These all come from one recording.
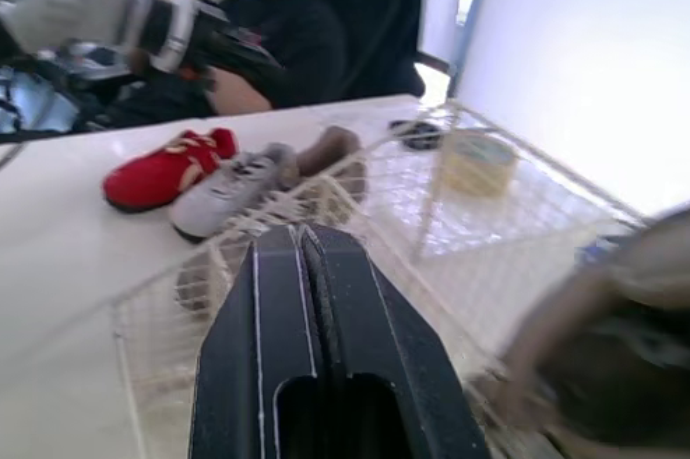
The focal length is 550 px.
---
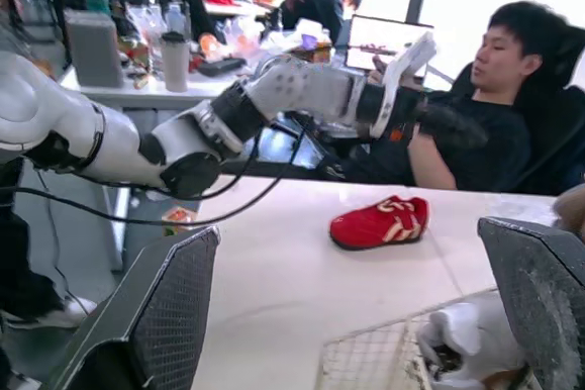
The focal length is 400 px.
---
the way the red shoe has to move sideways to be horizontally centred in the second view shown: left.
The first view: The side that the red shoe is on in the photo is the left.
